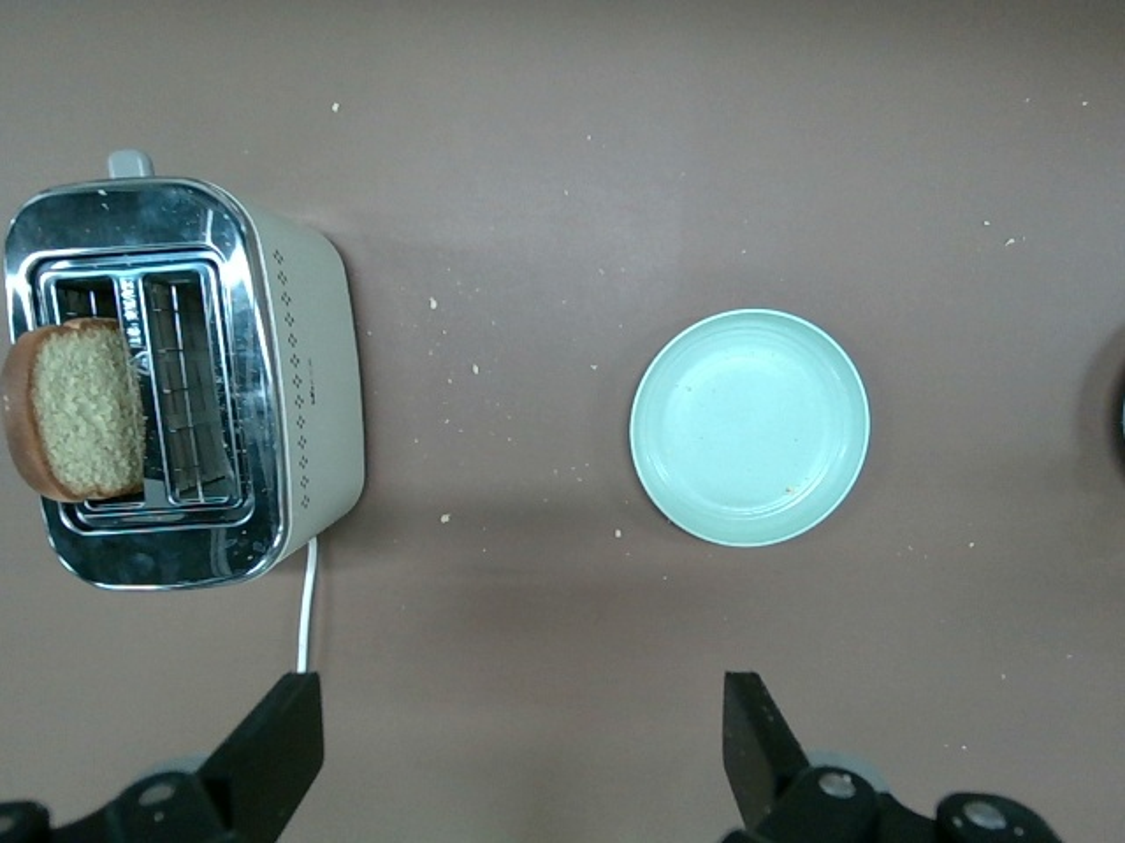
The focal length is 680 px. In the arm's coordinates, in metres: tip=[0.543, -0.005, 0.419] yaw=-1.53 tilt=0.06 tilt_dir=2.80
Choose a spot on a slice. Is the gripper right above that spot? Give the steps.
Slice: pixel (72, 394)
Spot straight below the gripper: (567, 431)
Error right in the image ≈ -0.272 m
Error up in the image ≈ 0.056 m
Image right, in the arm's axes = (cos(yaw), sin(yaw)) = (cos(-1.53), sin(-1.53)) = (0.041, -0.999)
Image up, in the arm's axes = (-sin(yaw), cos(yaw)) = (0.999, 0.041)
Move = error right × image right + error up × image up = -0.272 × (0.041, -0.999) + 0.056 × (0.999, 0.041) = (0.045, 0.274) m
New position = tip + move = (0.543, -0.005) + (0.045, 0.274) = (0.588, 0.269) m
Length of the move = √(0.045² + 0.274²) = 0.278 m
Lined up (within 0.02 m)? 0.278 ≥ 0.02, so no
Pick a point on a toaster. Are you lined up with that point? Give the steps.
Toaster: pixel (224, 294)
Spot straight below the gripper: (567, 431)
Error right in the image ≈ -0.193 m
Error up in the image ≈ 0.111 m
Image right, in the arm's axes = (cos(yaw), sin(yaw)) = (cos(-1.53), sin(-1.53)) = (0.041, -0.999)
Image up, in the arm's axes = (-sin(yaw), cos(yaw)) = (0.999, 0.041)
Move = error right × image right + error up × image up = -0.193 × (0.041, -0.999) + 0.111 × (0.999, 0.041) = (0.103, 0.197) m
New position = tip + move = (0.543, -0.005) + (0.103, 0.197) = (0.646, 0.192) m
Length of the move = √(0.103² + 0.197²) = 0.222 m
Lined up (within 0.02 m)? 0.222 ≥ 0.02, so no
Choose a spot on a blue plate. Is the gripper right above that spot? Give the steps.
Blue plate: pixel (751, 417)
Spot straight below the gripper: (567, 431)
Error right in the image ≈ 0.156 m
Error up in the image ≈ 0.010 m
Image right, in the arm's axes = (cos(yaw), sin(yaw)) = (cos(-1.53), sin(-1.53)) = (0.041, -0.999)
Image up, in the arm's axes = (-sin(yaw), cos(yaw)) = (0.999, 0.041)
Move = error right × image right + error up × image up = 0.156 × (0.041, -0.999) + 0.010 × (0.999, 0.041) = (0.016, -0.155) m
New position = tip + move = (0.543, -0.005) + (0.016, -0.155) = (0.559, -0.160) m
Length of the move = √(0.016² + (-0.155)²) = 0.156 m
Lined up (within 0.02 m)? 0.156 ≥ 0.02, so no
